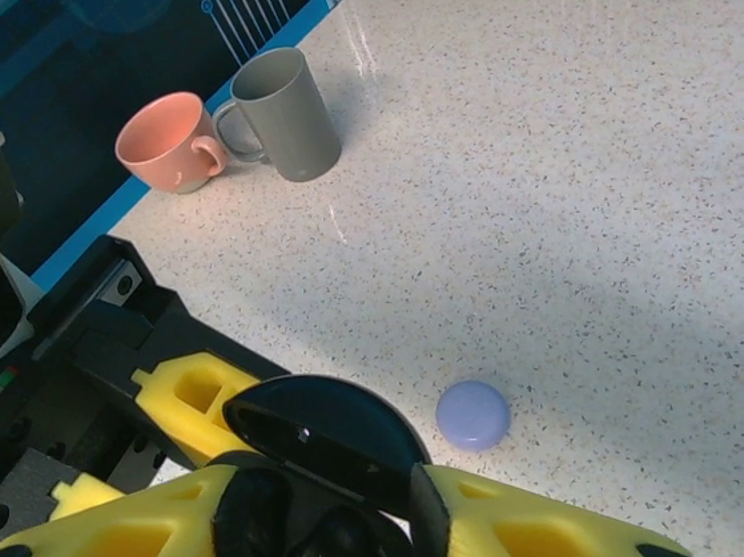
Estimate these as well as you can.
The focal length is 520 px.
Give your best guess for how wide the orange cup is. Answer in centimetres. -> 10.4 cm
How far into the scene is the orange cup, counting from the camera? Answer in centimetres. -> 57.8 cm
